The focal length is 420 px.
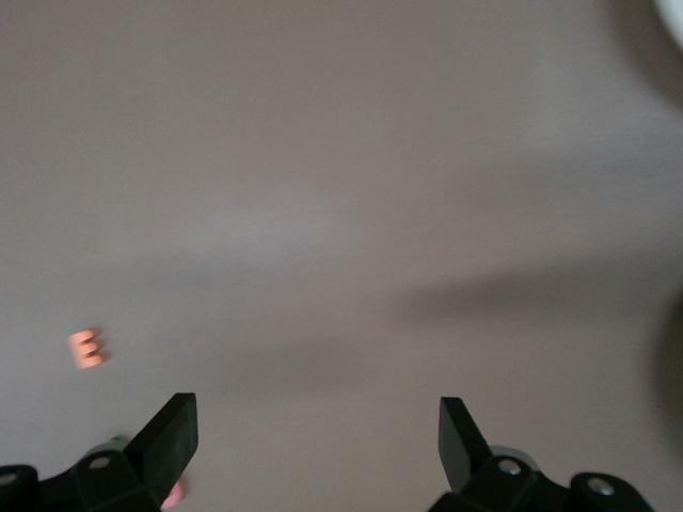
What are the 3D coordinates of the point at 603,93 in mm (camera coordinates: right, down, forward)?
(154, -100, 245)

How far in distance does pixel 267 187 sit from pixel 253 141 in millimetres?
34

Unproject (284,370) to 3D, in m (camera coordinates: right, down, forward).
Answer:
(-0.046, 0.084, 0.317)

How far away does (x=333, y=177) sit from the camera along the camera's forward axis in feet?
0.945

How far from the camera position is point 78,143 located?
1.083 ft

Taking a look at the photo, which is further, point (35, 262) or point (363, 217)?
point (35, 262)

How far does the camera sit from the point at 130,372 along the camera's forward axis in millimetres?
350

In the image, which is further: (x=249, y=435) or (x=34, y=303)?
(x=34, y=303)

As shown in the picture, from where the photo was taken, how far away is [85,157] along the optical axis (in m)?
0.330

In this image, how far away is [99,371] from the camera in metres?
0.358

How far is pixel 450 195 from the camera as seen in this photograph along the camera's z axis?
272 millimetres

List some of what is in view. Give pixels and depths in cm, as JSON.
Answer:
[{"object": "orange letter", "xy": [89, 348], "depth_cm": 35.4}]

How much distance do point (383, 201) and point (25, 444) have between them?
0.408 meters

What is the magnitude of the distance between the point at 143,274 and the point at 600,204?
0.334m

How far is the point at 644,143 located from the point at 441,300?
153mm

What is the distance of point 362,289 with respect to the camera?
0.295 m

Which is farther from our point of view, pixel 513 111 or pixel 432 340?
pixel 432 340

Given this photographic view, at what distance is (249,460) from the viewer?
336 millimetres
